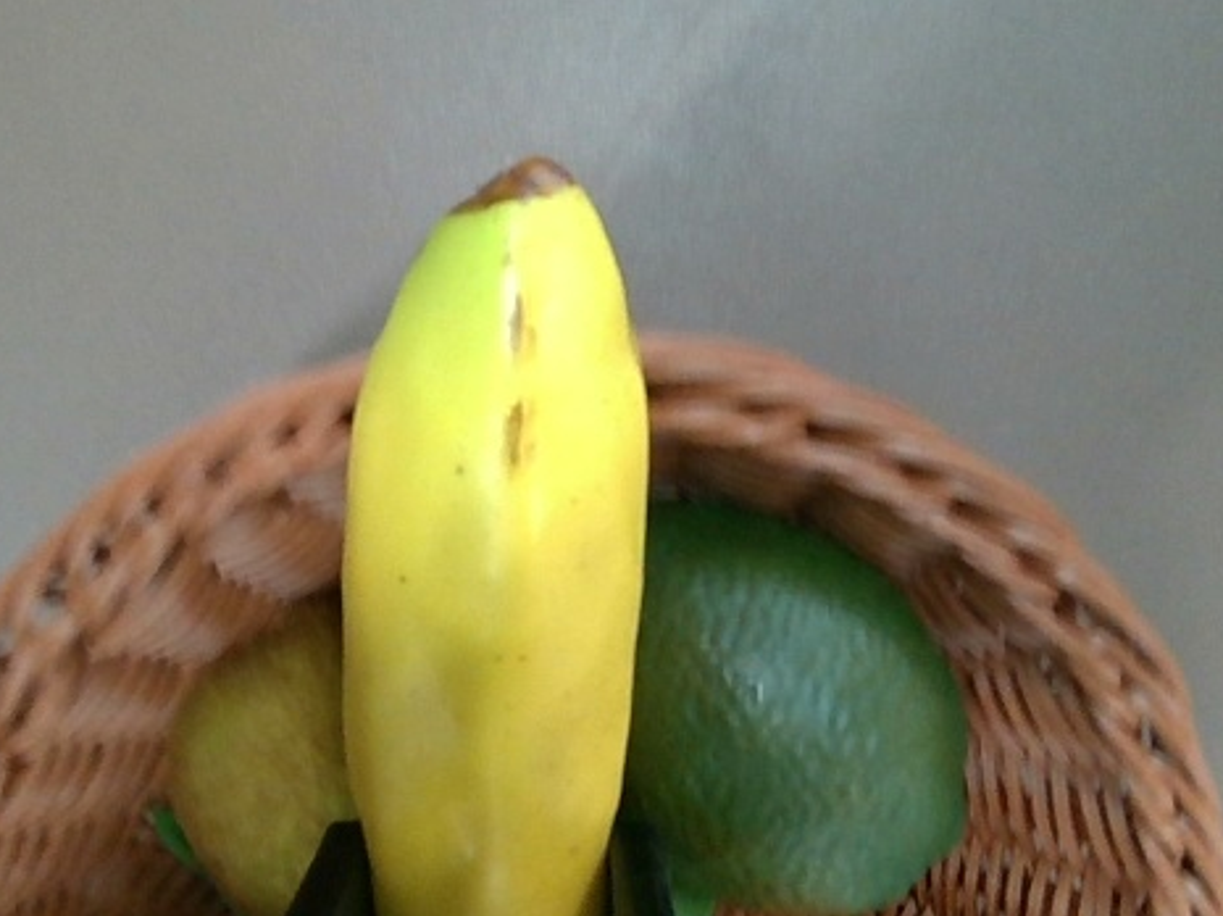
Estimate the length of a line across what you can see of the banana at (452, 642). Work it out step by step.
Real span: about 3.8 cm
Edges: (344, 637), (633, 652)
Span in pixels = sqrt((633 - 344)^2 + (652 - 637)^2) = 289 px
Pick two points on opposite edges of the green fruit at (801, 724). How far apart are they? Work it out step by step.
Real span: about 6.1 cm
Edges: (785, 911), (818, 536)
Span in pixels = sqrt((818 - 785)^2 + (911 - 536)^2) = 376 px
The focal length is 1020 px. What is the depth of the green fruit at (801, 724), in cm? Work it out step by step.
Distance = focal length * real span / span in pixels = 1020 * 6.1 / 376 = 16.5 cm
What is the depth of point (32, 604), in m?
0.158
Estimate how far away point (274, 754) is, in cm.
16.9
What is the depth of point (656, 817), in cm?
16.2
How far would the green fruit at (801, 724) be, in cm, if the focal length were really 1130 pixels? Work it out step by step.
Distance = focal length * real span / span in pixels = 1130 * 6.1 / 376 = 18.3 cm
